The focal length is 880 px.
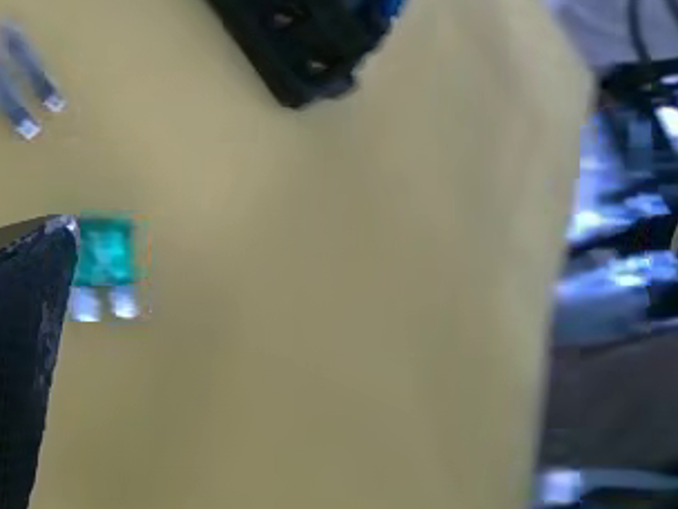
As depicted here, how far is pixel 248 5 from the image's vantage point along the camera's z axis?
23.5 cm

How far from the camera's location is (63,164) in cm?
16.9

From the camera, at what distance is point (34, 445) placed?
8.7cm

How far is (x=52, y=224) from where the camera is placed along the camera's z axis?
3.70 inches

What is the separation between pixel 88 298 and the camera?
161mm

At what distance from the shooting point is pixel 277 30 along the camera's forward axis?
0.238 metres

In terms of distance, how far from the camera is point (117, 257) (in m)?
0.167

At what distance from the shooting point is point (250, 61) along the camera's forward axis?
24.9cm
